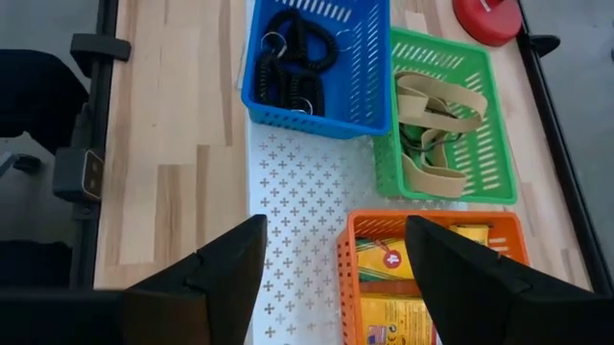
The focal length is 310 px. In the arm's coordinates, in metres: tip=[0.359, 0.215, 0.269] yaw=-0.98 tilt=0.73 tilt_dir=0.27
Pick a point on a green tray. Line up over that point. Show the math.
Green tray: at (499, 163)
Going straight down, the gripper lands at: (249, 263)
Offset right in the picture ≈ 0.190 m
Offset up in the picture ≈ 0.079 m
Picture right, in the arm's axes = (cos(yaw), sin(yaw)) = (cos(-0.98), sin(-0.98)) = (0.557, -0.830)
Picture up, in the arm's axes = (-sin(yaw), cos(yaw)) = (0.830, 0.557)
Move = offset right × picture right + offset up × picture up = 0.190 × (0.557, -0.830) + 0.079 × (0.830, 0.557) = (0.171, -0.114) m
Target = tip + move = (0.359, 0.215) + (0.171, -0.114) = (0.530, 0.101) m
Distance to move = √(0.171² + (-0.114)²) = 0.206 m
Lined up to begin with (within 0.02 m)? 0.206 ≥ 0.02, so no
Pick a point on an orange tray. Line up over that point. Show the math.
Orange tray: at (384, 223)
Going straight down, the gripper lands at: (249, 263)
Offset right in the picture ≈ 0.078 m
Offset up in the picture ≈ 0.021 m
Picture right, in the arm's axes = (cos(yaw), sin(yaw)) = (cos(-0.98), sin(-0.98)) = (0.557, -0.830)
Picture up, in the arm's axes = (-sin(yaw), cos(yaw)) = (0.830, 0.557)
Move = offset right × picture right + offset up × picture up = 0.078 × (0.557, -0.830) + 0.021 × (0.830, 0.557) = (0.061, -0.053) m
Target = tip + move = (0.359, 0.215) + (0.061, -0.053) = (0.420, 0.162) m
Distance to move = √(0.061² + (-0.053)²) = 0.081 m
Lined up to begin with (within 0.02 m)? 0.081 ≥ 0.02, so no
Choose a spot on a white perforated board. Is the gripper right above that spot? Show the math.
White perforated board: at (298, 241)
Going straight down, the gripper lands at: (249, 263)
Offset right in the picture ≈ 0.024 m
Offset up in the picture ≈ 0.012 m
Picture right, in the arm's axes = (cos(yaw), sin(yaw)) = (cos(-0.98), sin(-0.98)) = (0.557, -0.830)
Picture up, in the arm's axes = (-sin(yaw), cos(yaw)) = (0.830, 0.557)
Move = offset right × picture right + offset up × picture up = 0.024 × (0.557, -0.830) + 0.012 × (0.830, 0.557) = (0.023, -0.013) m
Target = tip + move = (0.359, 0.215) + (0.023, -0.013) = (0.382, 0.202) m
Distance to move = √(0.023² + (-0.013)²) = 0.026 m
Lined up (within 0.02 m)? 0.026 ≥ 0.02, so no
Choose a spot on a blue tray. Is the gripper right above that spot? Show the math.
Blue tray: at (369, 91)
Going straight down, the gripper lands at: (249, 263)
Offset right in the picture ≈ 0.075 m
Offset up in the picture ≈ 0.137 m
Picture right, in the arm's axes = (cos(yaw), sin(yaw)) = (cos(-0.98), sin(-0.98)) = (0.557, -0.830)
Picture up, in the arm's axes = (-sin(yaw), cos(yaw)) = (0.830, 0.557)
Move = offset right × picture right + offset up × picture up = 0.075 × (0.557, -0.830) + 0.137 × (0.830, 0.557) = (0.155, 0.014) m
Target = tip + move = (0.359, 0.215) + (0.155, 0.014) = (0.514, 0.229) m
Distance to move = √(0.155² + 0.014²) = 0.156 m
Lined up (within 0.02 m)? 0.156 ≥ 0.02, so no
